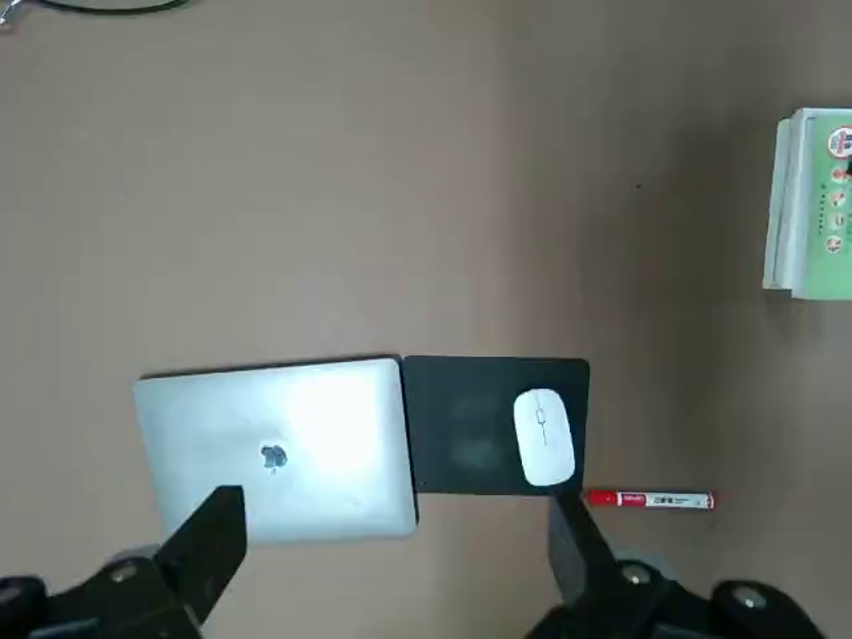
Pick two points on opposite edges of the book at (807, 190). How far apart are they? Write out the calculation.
Physical span: about 18.1 cm
Opposite edges: (807, 108), (807, 298)
Span in the image = 298 - 108 = 190 px
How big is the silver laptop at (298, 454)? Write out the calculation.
Physical span: about 30.5 cm
Opposite edges: (150, 468), (406, 445)
Span in the image = sqrt((406 - 150)^2 + (468 - 445)^2) = 257 px
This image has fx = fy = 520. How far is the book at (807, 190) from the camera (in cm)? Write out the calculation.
Distance = focal length * physical span / span in the image = 520 * 18.1 / 190 = 49.5 cm
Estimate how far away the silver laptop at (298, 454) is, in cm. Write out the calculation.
Distance = focal length * physical span / span in the image = 520 * 30.5 / 257 = 61.7 cm
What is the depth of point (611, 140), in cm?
53.4
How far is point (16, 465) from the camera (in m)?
0.618
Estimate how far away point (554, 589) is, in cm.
61.7
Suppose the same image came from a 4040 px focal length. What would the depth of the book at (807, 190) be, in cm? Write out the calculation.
Distance = focal length * physical span / span in the image = 4040 * 18.1 / 190 = 384.9 cm
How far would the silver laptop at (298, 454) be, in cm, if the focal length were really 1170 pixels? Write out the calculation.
Distance = focal length * physical span / span in the image = 1170 * 30.5 / 257 = 138.9 cm
